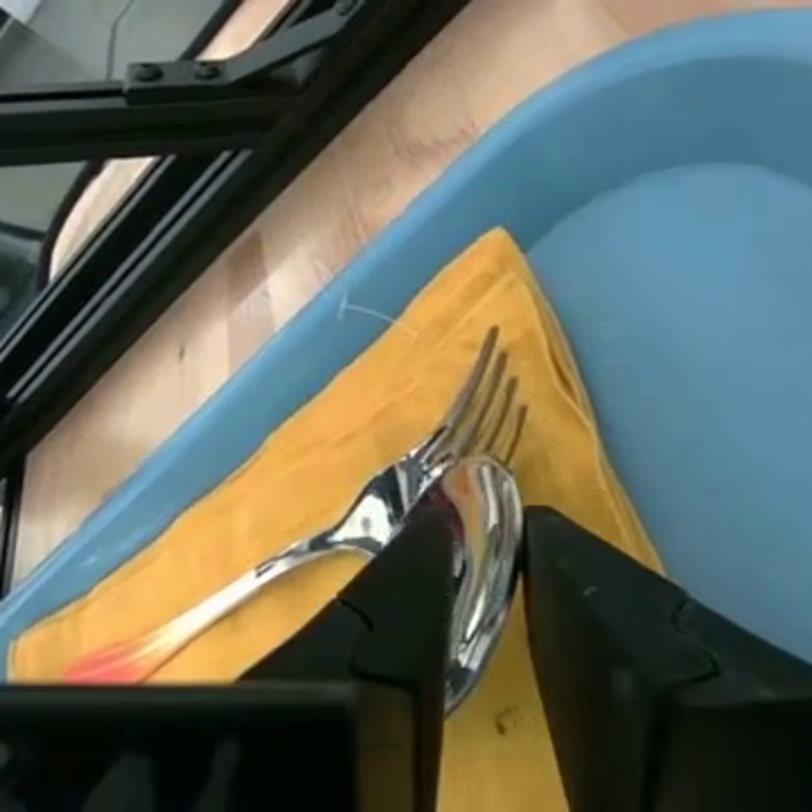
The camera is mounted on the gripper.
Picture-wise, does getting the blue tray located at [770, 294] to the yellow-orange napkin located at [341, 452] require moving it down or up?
Down
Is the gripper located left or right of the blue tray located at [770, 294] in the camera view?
Left
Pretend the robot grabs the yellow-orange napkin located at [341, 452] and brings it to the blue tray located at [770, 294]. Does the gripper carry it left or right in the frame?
Right
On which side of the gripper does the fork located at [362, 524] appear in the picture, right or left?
Left
